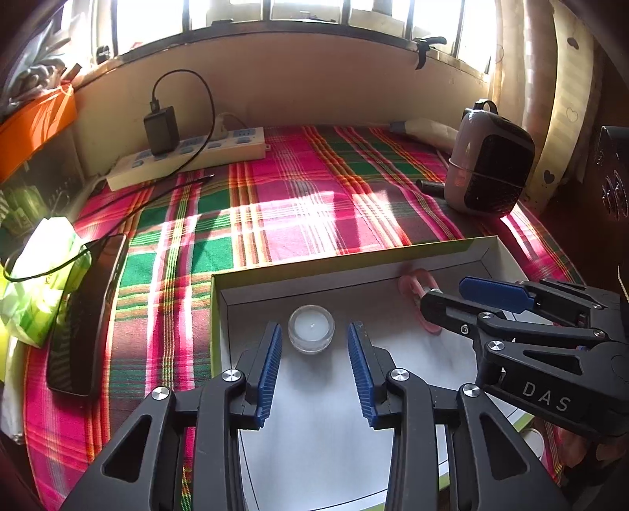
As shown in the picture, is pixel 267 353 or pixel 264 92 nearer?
pixel 267 353

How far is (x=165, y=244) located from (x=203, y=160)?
0.494 feet

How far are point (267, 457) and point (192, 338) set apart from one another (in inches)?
3.57

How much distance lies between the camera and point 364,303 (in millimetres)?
167

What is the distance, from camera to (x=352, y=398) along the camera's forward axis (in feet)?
0.416

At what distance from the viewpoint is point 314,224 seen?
8.63 inches

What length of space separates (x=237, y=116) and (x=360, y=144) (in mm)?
225

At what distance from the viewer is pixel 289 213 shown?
22.8 centimetres

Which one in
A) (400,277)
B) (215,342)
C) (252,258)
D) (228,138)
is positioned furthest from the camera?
(228,138)

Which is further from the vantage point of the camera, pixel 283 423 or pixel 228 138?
pixel 228 138

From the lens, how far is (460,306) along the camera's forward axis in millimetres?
110

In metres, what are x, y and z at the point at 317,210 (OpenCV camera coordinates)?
(0.003, -0.056, 0.234)

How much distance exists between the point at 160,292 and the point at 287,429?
0.450 ft

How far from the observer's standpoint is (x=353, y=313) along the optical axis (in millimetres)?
162

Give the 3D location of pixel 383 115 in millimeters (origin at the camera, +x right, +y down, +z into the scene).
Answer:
(143, -314, 416)

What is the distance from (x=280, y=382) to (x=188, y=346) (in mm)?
67

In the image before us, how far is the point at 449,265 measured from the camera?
0.191m

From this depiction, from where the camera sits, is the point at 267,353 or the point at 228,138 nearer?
the point at 267,353

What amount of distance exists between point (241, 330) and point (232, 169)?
221mm

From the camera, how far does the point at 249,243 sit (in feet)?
0.655

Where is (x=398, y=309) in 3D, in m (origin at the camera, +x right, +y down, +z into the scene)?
(0.060, 0.030, 0.166)

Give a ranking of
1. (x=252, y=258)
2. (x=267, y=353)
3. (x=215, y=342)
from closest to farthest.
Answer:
(x=267, y=353) < (x=215, y=342) < (x=252, y=258)

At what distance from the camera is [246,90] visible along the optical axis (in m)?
0.325
